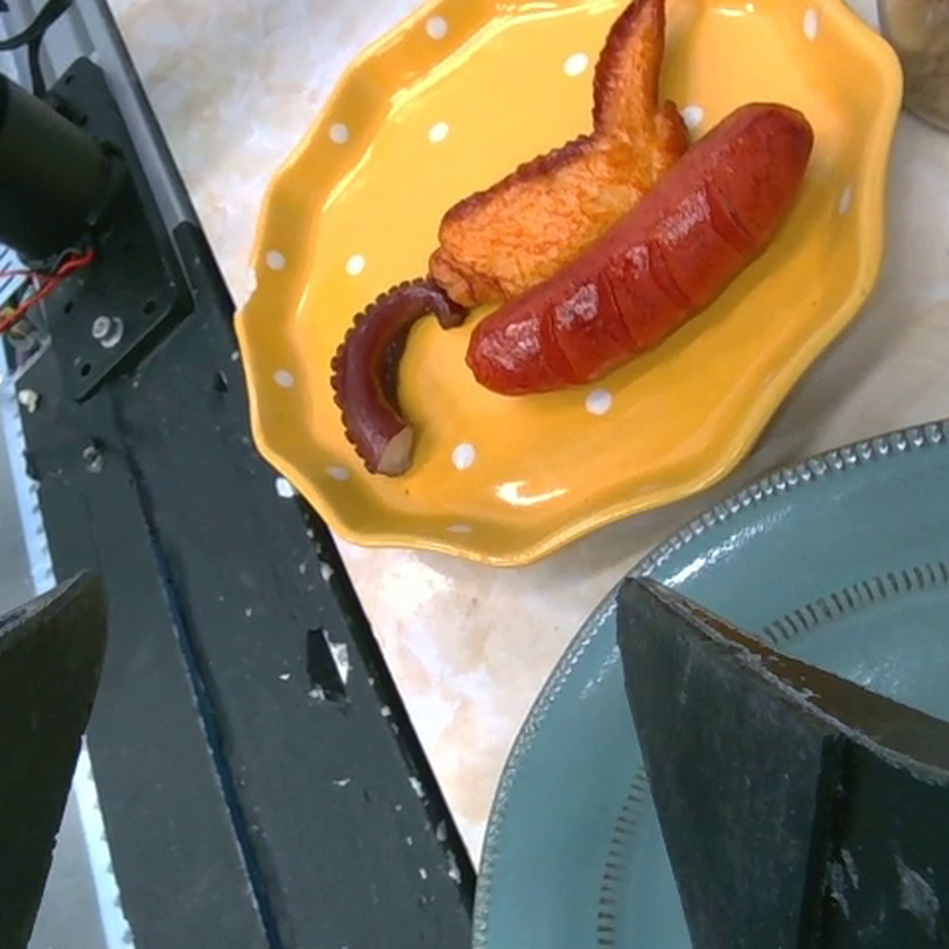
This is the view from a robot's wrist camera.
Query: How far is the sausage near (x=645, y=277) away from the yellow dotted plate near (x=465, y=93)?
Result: 11.9 centimetres
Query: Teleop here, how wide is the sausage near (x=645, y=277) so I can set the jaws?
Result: 2.9 centimetres
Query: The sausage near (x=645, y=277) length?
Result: 9.1 centimetres
